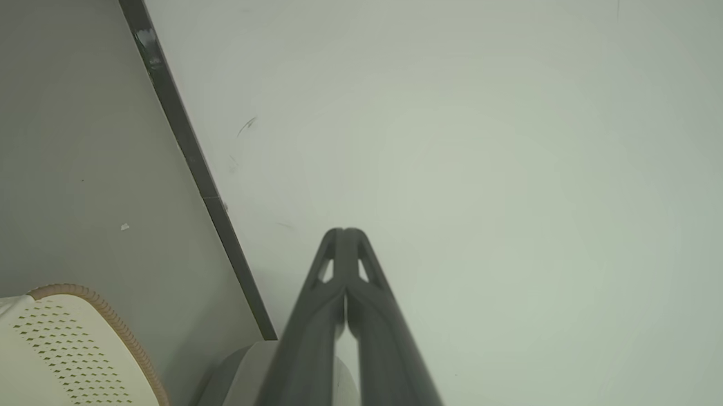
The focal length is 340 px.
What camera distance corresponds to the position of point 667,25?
1.769ft

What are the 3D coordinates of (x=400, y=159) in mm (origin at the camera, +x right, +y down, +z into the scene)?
(80, -91, 708)

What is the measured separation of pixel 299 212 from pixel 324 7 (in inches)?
16.98

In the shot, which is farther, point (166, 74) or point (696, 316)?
point (696, 316)

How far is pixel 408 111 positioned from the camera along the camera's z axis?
0.654 m

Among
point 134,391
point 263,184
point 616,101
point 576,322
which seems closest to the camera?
point 134,391

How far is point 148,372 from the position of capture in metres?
0.405

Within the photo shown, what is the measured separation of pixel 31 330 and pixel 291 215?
0.500 metres

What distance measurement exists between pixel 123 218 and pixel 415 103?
560mm

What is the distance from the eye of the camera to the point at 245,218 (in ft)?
2.665

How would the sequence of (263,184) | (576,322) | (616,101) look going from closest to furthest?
(616,101), (263,184), (576,322)

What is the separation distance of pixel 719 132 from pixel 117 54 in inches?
43.92

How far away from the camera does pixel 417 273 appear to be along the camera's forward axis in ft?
2.816

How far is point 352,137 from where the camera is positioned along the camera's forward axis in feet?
2.264

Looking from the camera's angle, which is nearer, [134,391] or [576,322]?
[134,391]

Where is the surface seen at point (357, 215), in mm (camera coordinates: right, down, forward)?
(-11, 28, 785)

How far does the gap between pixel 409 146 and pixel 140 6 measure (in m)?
0.569

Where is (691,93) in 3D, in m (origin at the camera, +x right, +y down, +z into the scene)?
(0.591, -0.196, 0.590)

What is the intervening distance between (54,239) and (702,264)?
1.223 m

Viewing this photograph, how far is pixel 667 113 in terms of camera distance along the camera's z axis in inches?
24.07

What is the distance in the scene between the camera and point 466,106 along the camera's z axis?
0.642 metres

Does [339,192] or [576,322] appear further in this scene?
[576,322]

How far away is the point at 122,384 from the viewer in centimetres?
40.5
